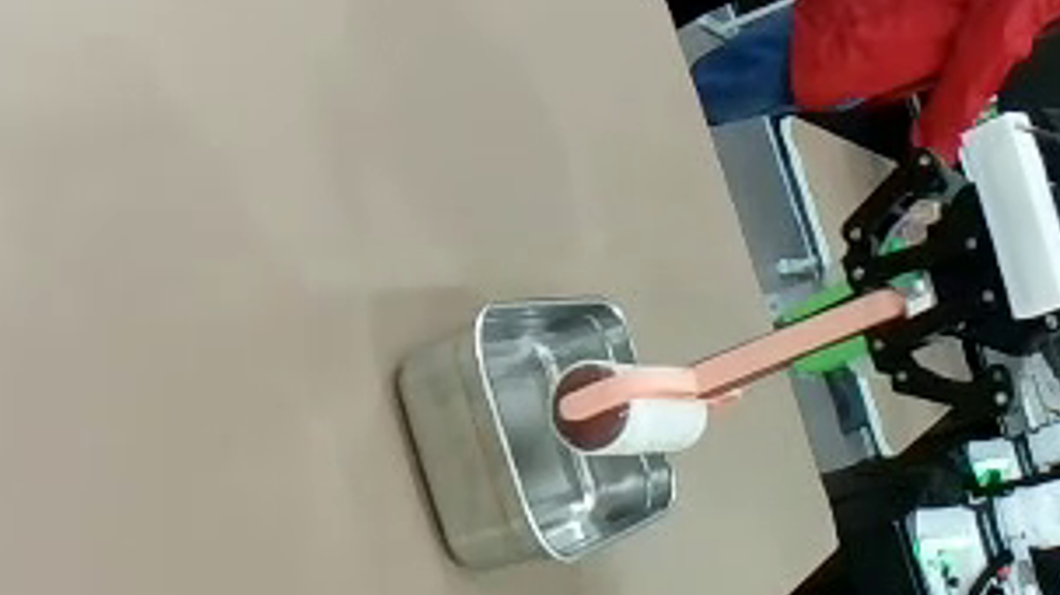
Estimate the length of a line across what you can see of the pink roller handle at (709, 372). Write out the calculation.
Actual size ≈ 17.0 cm
Endpoints: (559, 420), (906, 311)
Size in the image = √((906 − 559)² + (420 − 311)²) = 364 px
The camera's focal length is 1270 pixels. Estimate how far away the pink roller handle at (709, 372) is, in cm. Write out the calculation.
Depth = focal length × actual size / size in the image = 1270 × 17.0 / 364 = 59.3 cm
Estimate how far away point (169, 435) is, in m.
0.443
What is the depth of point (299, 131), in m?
0.575
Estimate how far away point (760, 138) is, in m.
2.141
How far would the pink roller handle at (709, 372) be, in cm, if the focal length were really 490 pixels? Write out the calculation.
Depth = focal length × actual size / size in the image = 490 × 17.0 / 364 = 22.9 cm
